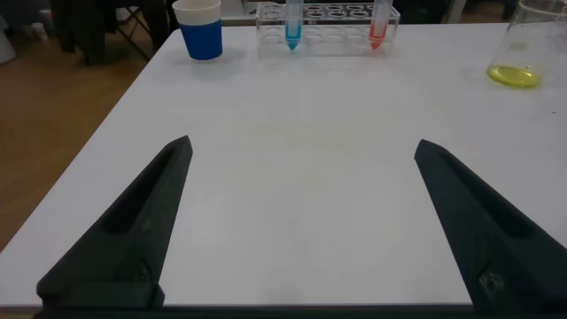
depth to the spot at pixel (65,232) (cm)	25
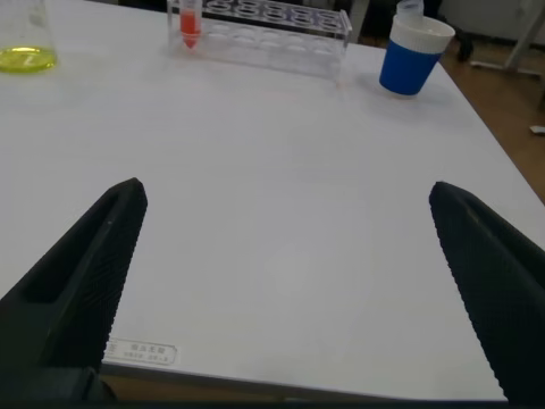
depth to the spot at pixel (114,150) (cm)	35
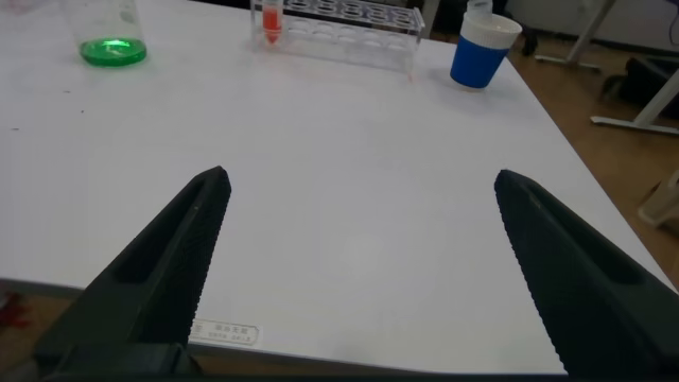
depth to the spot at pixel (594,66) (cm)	281
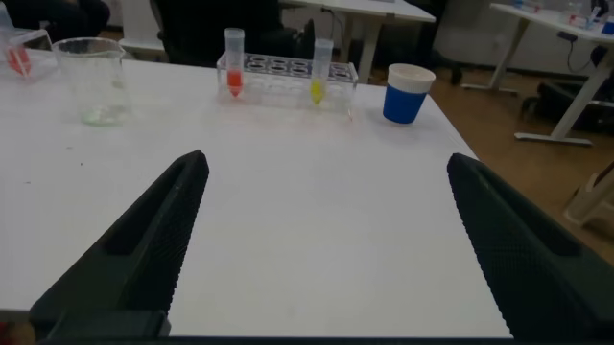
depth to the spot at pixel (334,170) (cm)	44
